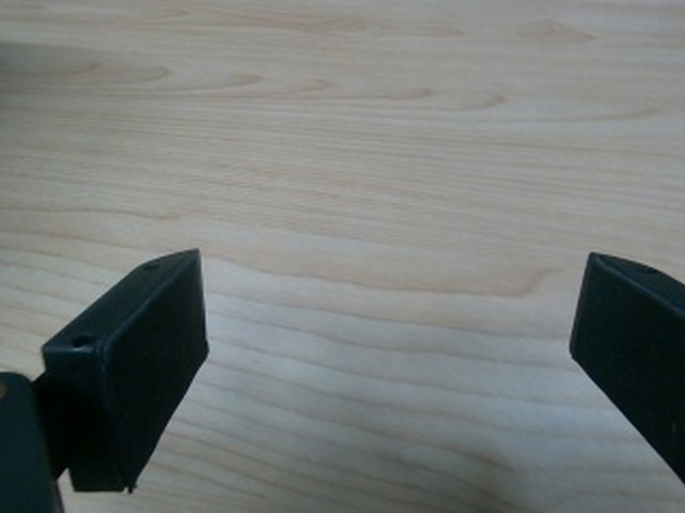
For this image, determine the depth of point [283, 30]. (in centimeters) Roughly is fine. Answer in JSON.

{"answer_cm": 26}

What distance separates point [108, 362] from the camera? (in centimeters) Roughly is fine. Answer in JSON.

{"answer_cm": 6}

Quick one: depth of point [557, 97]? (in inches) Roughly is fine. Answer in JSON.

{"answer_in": 8}

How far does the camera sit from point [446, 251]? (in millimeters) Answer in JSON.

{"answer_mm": 161}

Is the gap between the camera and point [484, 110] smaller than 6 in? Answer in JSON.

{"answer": false}

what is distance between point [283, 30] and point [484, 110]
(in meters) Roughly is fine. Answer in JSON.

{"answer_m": 0.13}

